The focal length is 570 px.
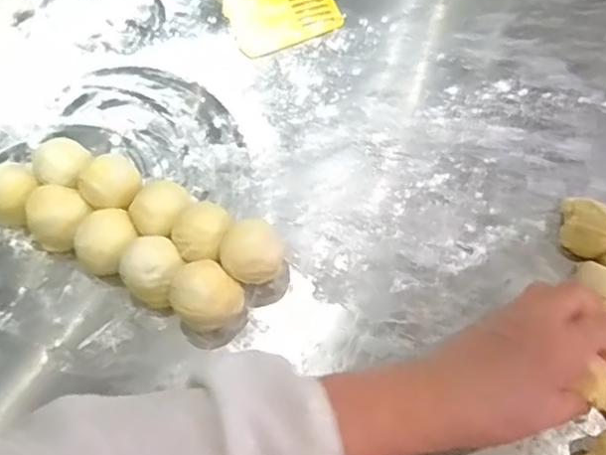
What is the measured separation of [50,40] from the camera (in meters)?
0.630

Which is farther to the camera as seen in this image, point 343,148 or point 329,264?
point 343,148

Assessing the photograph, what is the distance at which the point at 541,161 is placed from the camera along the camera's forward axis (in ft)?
1.681

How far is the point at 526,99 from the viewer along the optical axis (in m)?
0.546

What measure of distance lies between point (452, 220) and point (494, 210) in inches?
1.55

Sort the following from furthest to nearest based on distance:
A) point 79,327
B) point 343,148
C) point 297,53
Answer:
point 297,53, point 343,148, point 79,327

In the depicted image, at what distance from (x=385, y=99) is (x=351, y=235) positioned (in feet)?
0.508

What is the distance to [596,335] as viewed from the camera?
0.350m

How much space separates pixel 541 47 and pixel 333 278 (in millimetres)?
342

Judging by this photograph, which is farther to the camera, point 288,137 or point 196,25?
point 196,25

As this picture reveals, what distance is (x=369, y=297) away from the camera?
0.459 m

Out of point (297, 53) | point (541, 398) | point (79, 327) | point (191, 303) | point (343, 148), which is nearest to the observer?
point (541, 398)

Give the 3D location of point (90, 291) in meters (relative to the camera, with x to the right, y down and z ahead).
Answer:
(-0.173, 0.052, 0.479)

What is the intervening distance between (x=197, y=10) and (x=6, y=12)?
22.2 cm

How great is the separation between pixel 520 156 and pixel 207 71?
322 mm

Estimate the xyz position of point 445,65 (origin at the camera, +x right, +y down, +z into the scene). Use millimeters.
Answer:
(145, -166, 574)

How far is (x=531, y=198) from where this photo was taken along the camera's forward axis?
0.495 m

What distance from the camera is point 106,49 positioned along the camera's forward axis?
62.2cm

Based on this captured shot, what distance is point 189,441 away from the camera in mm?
275

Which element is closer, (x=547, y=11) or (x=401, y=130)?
(x=401, y=130)

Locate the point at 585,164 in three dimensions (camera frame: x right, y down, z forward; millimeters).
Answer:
(255, -57, 507)

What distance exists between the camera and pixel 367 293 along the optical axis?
461mm
